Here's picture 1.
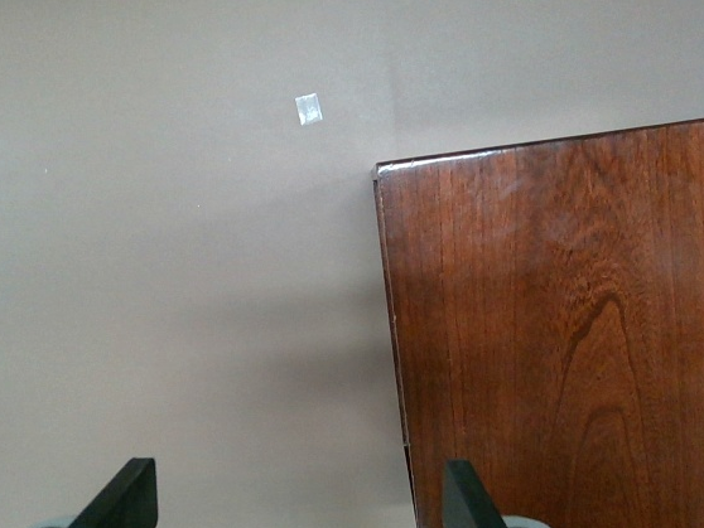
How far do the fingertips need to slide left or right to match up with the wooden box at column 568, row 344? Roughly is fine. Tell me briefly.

From here, 19 centimetres right.

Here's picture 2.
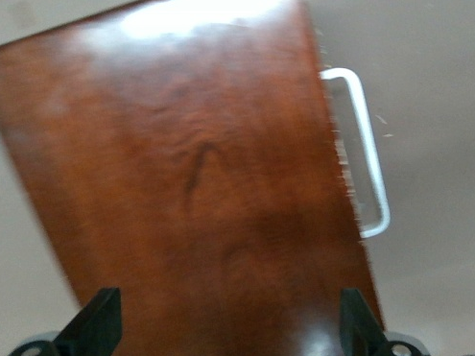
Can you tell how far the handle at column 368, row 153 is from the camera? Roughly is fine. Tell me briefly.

50 centimetres, roughly.

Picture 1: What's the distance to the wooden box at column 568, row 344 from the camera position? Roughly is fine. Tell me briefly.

I'd estimate 36 centimetres.

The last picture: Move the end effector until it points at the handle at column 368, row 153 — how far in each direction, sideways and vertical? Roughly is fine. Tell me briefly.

About 16 centimetres right and 4 centimetres up.

